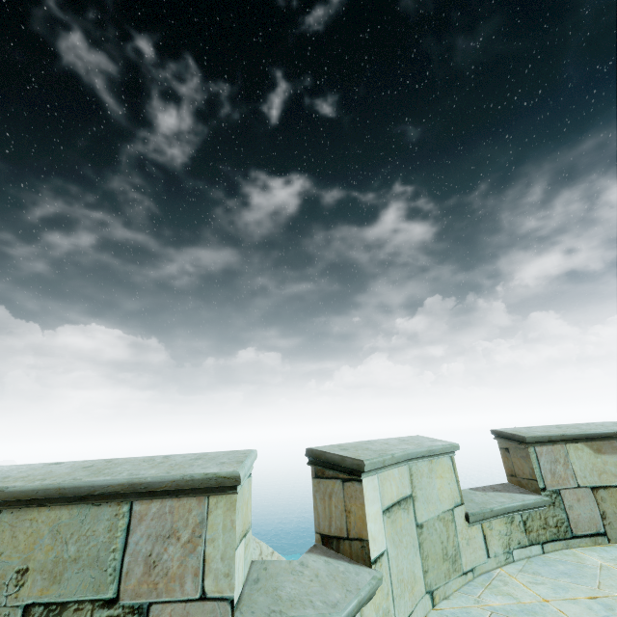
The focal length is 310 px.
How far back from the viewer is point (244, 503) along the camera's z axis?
2.40 meters

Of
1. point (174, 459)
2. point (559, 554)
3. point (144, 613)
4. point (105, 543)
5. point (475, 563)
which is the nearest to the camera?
point (144, 613)

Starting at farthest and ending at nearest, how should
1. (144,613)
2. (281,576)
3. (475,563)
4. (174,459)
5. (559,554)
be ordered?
(559,554)
(475,563)
(174,459)
(281,576)
(144,613)

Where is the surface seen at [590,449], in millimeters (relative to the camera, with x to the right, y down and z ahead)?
(4310, 2159, 4715)

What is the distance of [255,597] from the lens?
211 centimetres

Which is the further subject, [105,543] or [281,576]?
[281,576]

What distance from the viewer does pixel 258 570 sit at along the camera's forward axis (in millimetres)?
2395

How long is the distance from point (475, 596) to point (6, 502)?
14.2 ft

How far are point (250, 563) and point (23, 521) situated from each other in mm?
1655

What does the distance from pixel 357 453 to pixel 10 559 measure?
267 cm

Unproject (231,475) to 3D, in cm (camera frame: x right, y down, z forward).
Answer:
(-54, 118, 218)

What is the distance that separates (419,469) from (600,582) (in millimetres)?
2143

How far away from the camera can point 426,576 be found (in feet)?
10.3

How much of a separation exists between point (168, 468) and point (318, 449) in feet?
4.46

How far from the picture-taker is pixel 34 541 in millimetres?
2117

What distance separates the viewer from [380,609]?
7.95 feet

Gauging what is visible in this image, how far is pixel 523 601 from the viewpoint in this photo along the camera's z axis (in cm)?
308

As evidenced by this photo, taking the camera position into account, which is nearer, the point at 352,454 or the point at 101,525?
the point at 101,525

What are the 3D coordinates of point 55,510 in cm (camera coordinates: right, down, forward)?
(-179, 143, 218)

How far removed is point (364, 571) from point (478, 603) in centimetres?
168

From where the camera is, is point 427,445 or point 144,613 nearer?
point 144,613

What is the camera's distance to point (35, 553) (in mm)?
2092

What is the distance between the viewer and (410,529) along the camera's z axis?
314 centimetres
